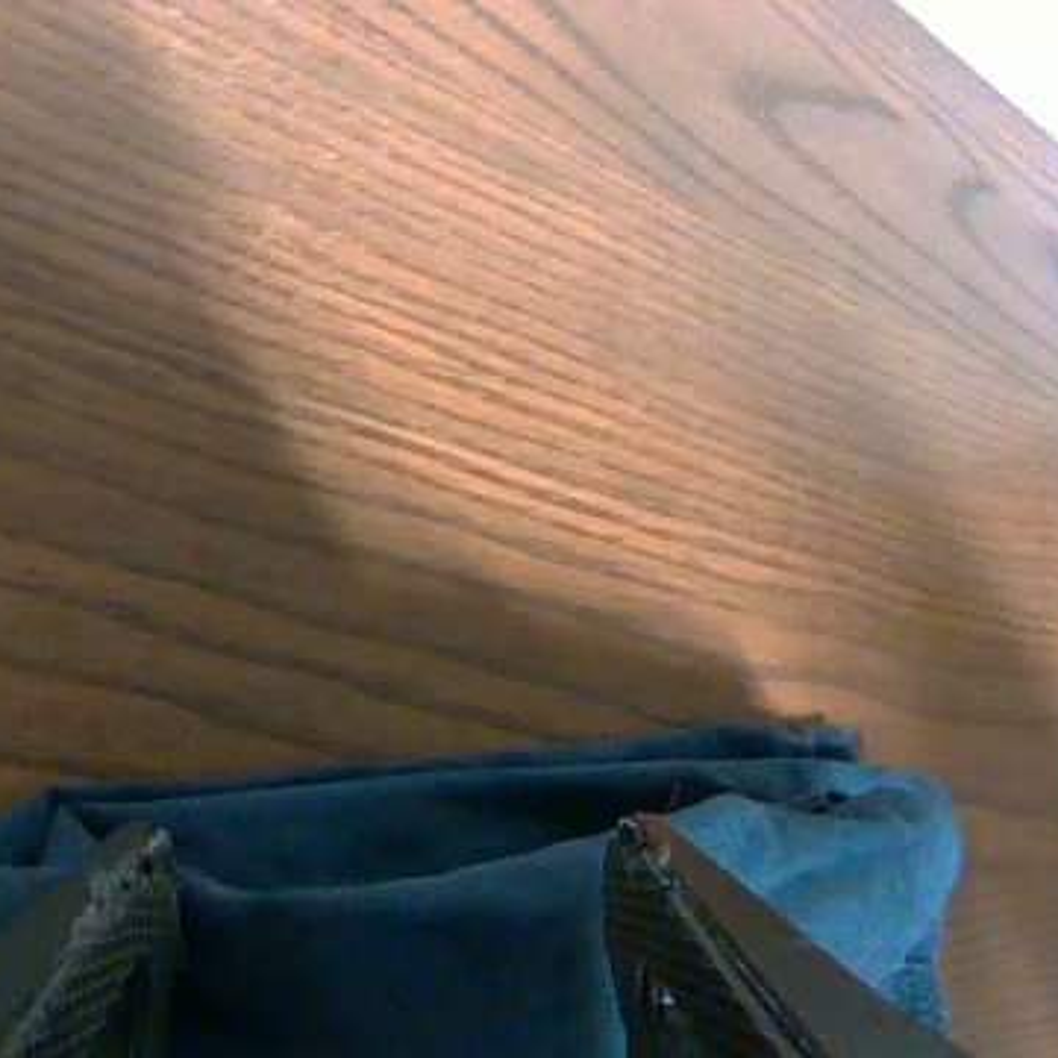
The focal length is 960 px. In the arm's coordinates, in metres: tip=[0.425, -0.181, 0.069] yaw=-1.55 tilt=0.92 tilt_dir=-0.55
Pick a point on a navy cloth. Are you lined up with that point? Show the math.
Navy cloth: pixel (392, 974)
Going straight down, the gripper lands at: (120, 839)
Gap right in the image ≈ 0.033 m
Gap up in the image ≈ -0.019 m
Image right, in the arm's axes = (cos(yaw), sin(yaw)) = (cos(-1.55), sin(-1.55)) = (0.021, -1.000)
Image up, in the arm's axes = (-sin(yaw), cos(yaw)) = (1.000, 0.021)
Move = gap right * image right + gap up * image up = 0.033 * (0.021, -1.000) + (-0.019) * (1.000, 0.021) = (-0.018, -0.033) m
Goal = tip + move = (0.425, -0.181) + (-0.018, -0.033) = (0.407, -0.214) m
Length of the move = sqrt((-0.018)^2 + (-0.033)^2) = 0.038 m
Lined up (within 0.02 m)? 0.038 >= 0.02, so no
